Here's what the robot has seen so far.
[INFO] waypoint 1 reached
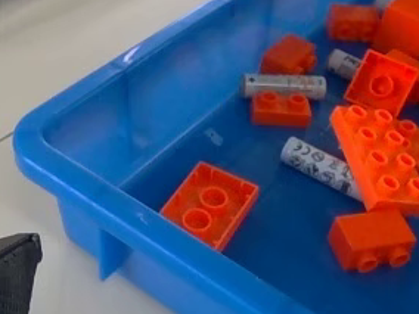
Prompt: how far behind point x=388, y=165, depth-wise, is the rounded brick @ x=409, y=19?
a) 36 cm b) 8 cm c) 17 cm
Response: b

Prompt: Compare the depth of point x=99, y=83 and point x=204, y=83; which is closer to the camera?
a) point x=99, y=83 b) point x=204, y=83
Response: a

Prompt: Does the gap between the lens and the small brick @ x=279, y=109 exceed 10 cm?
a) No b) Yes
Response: b

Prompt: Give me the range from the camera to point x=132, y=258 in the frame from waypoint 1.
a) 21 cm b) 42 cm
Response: a

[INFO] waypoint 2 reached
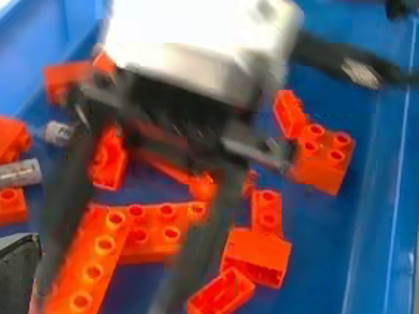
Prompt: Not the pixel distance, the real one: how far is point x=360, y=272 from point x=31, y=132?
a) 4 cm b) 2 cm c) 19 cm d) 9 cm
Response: c

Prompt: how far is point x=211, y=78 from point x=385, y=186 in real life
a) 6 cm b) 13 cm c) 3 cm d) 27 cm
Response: b

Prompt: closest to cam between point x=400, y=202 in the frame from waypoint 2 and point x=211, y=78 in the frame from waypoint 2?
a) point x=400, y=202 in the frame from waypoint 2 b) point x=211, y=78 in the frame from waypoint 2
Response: b

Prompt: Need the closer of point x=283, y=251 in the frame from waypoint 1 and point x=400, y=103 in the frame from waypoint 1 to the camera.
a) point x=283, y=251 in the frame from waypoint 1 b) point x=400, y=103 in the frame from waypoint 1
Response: a

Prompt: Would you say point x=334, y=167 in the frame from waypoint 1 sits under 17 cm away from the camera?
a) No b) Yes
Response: a

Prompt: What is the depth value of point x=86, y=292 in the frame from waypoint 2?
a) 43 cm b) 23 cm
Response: b

